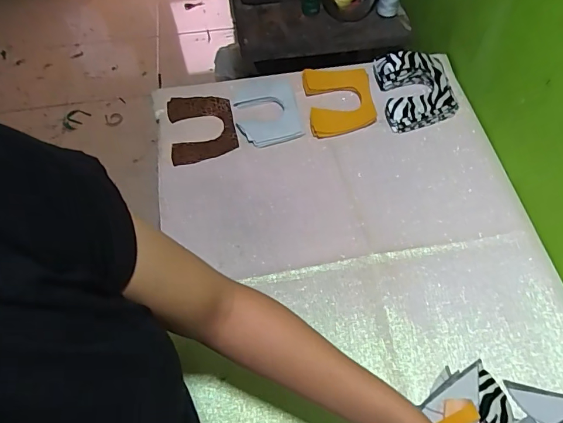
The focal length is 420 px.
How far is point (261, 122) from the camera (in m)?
0.795
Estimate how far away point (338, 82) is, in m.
0.812
